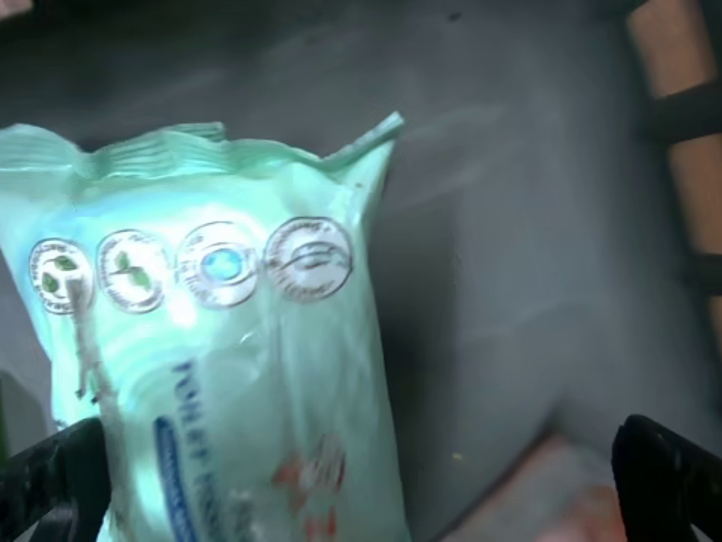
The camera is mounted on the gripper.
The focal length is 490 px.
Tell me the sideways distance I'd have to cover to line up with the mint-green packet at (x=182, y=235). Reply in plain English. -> The side-to-side move that centers the gripper on the mint-green packet at (x=182, y=235) is 2.9 centimetres left.
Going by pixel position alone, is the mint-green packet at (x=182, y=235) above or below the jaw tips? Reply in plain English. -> The mint-green packet at (x=182, y=235) appears above the jaw tips in the image.
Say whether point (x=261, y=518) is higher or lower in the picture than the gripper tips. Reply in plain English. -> In the picture, point (x=261, y=518) appears lower than the gripper tips.
